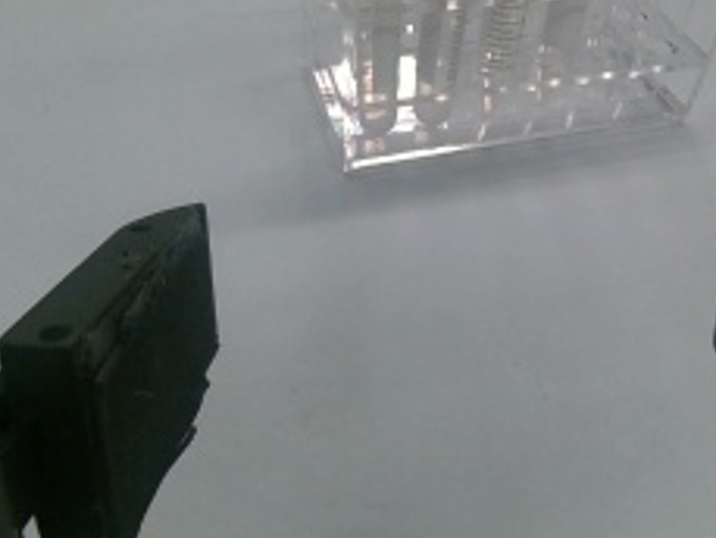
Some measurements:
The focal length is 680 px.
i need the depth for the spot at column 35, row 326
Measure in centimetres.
Looking through the camera, the spot at column 35, row 326 is about 7.0 centimetres away.
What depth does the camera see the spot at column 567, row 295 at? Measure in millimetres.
Seen from the camera, the spot at column 567, row 295 lies at a depth of 226 millimetres.
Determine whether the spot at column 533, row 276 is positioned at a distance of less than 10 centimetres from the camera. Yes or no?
No.
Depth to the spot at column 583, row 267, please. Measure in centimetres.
Looking through the camera, the spot at column 583, row 267 is about 23.4 centimetres away.
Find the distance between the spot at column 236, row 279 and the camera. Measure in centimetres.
Seen from the camera, the spot at column 236, row 279 lies at a depth of 23.0 centimetres.
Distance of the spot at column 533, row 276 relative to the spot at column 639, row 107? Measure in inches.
The distance from the spot at column 639, row 107 to the spot at column 533, row 276 is 4.1 inches.
